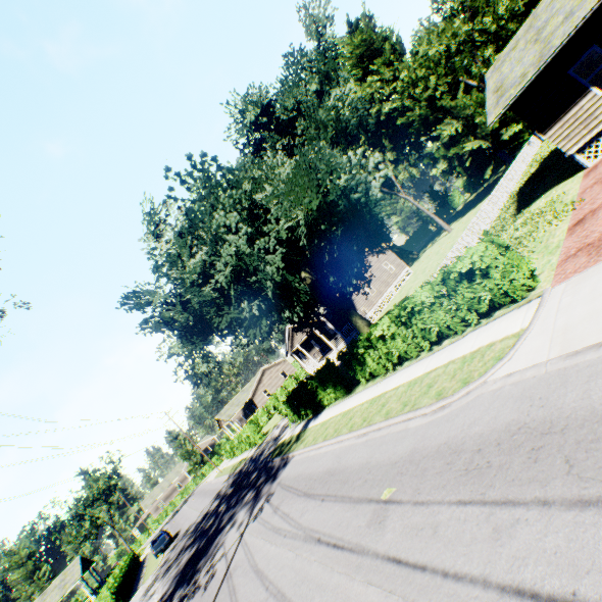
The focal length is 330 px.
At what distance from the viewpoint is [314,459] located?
14.8m

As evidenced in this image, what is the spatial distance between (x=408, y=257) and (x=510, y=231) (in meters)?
39.1

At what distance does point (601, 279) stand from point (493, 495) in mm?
5422

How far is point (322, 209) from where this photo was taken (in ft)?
35.9

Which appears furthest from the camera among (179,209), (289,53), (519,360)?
(289,53)

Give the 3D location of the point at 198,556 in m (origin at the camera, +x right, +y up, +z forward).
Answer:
(-5.91, -14.66, 18.88)

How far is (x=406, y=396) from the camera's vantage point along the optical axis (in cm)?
1124

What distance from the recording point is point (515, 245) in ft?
47.9

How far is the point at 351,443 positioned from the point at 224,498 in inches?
779

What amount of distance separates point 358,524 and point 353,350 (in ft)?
29.7

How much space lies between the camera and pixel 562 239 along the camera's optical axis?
10.9 meters

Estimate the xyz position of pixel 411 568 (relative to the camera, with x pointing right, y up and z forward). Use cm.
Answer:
(182, -443, 551)

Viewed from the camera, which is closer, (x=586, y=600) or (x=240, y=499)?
(x=586, y=600)

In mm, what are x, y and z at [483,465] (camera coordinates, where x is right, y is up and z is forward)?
(3258, -2949, 5971)

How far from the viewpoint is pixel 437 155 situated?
36297 mm

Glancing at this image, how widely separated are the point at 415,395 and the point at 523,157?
3114 centimetres

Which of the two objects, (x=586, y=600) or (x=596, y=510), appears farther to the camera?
(x=596, y=510)

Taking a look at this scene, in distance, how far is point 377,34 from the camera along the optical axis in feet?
118

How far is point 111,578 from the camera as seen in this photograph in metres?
32.9

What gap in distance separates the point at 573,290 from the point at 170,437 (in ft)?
246

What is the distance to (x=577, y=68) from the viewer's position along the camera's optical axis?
19.8 meters

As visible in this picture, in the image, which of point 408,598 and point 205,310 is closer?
point 408,598

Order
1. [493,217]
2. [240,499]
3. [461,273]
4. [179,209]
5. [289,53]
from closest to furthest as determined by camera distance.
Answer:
[461,273], [179,209], [240,499], [493,217], [289,53]
